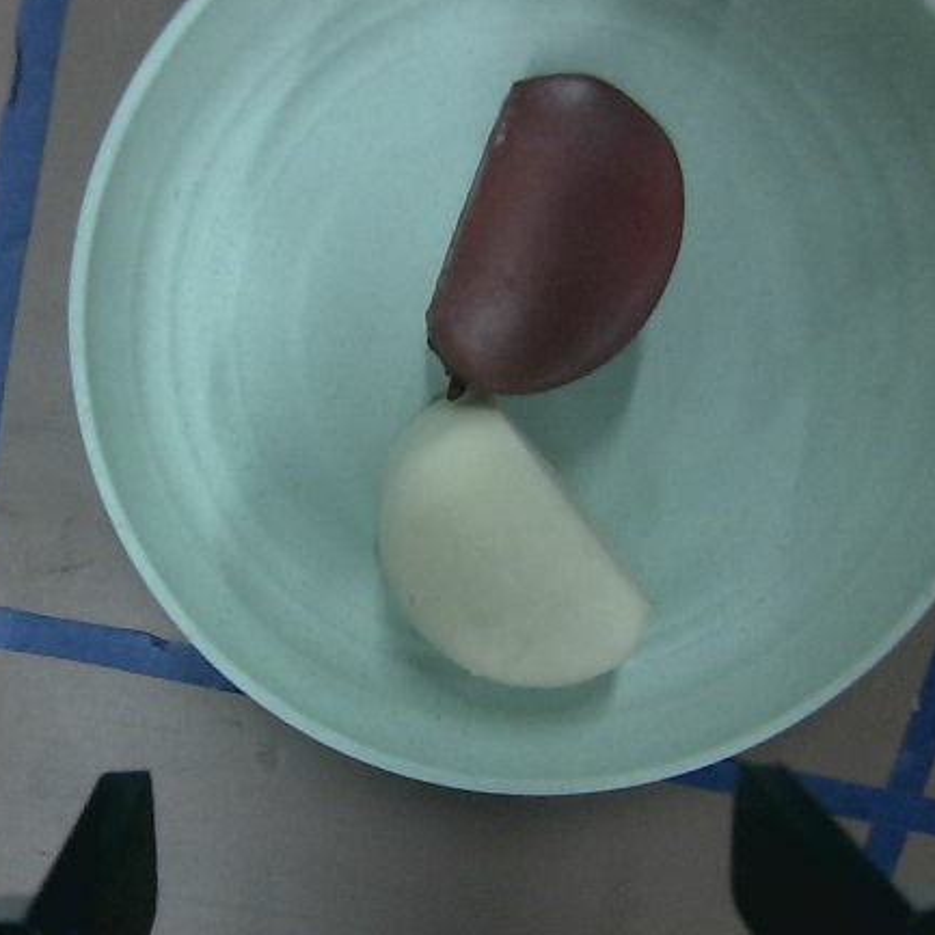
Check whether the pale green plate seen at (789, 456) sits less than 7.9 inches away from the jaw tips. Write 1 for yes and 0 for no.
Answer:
1
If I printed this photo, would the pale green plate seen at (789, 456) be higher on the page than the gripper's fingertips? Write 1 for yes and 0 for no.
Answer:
1
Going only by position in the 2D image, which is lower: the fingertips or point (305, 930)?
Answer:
point (305, 930)
